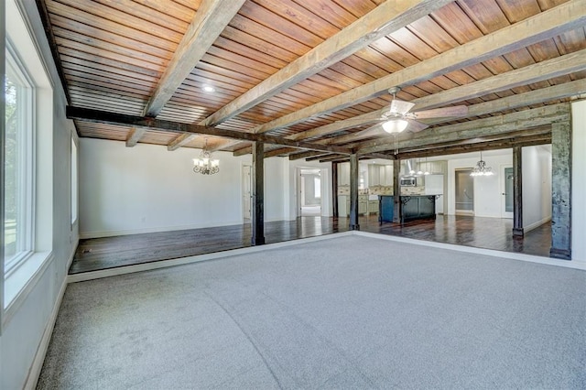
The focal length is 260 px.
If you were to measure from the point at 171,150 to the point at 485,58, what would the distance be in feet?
23.0

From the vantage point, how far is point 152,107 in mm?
3715

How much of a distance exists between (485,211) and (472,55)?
9964 mm

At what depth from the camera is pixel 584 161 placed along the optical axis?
12.9ft

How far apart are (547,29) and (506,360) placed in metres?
2.46

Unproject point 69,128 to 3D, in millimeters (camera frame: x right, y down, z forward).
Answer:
(-3299, -978, 3830)

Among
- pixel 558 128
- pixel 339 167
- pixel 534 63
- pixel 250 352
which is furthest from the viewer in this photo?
pixel 339 167

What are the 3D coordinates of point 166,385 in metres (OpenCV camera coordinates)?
(-0.77, 1.16, 1.58)

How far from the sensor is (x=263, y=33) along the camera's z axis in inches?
88.9

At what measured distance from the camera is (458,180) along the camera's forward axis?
11578 millimetres

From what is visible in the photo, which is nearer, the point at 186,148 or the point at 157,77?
the point at 157,77

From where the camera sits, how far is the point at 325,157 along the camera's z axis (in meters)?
9.50

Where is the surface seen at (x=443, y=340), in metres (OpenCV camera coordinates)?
(1.18, 1.14, 2.03)

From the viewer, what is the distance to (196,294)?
9.87 ft

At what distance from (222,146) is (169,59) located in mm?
4246

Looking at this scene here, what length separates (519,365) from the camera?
174 centimetres

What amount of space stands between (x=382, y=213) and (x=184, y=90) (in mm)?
7425

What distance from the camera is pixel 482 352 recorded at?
1872mm

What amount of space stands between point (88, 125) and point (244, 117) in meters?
3.27

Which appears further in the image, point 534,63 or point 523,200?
point 523,200

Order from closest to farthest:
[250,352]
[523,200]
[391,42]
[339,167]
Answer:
1. [250,352]
2. [391,42]
3. [523,200]
4. [339,167]

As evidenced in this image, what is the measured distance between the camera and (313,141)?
693 centimetres
